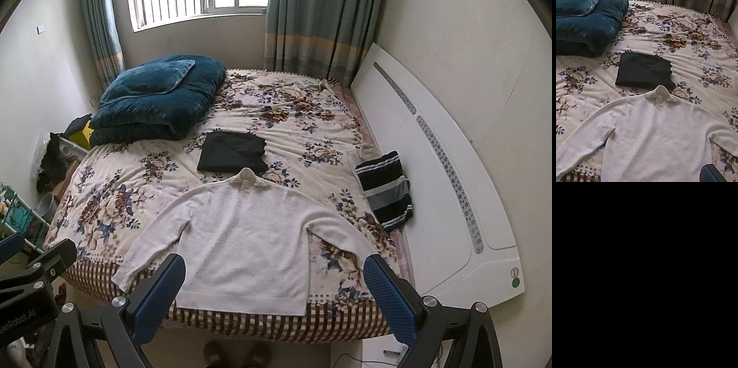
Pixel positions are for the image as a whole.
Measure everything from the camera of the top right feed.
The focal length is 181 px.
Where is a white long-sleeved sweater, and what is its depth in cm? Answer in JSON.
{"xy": [653, 145], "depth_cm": 76.0}
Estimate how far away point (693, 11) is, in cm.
146.0
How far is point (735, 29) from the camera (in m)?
1.379
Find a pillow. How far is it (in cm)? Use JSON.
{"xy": [565, 22], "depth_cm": 95.1}
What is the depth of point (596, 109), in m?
0.861
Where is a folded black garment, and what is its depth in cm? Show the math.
Location: (644, 70)
Opposite edges: (618, 68), (671, 74)
Span in pixels = √((671 - 618)² + (74 - 68)²) = 53 px
True span ≈ 29.7 cm
Distance = focal length × true span / span in pixels = 181 × 29.7 / 53 = 101.4 cm
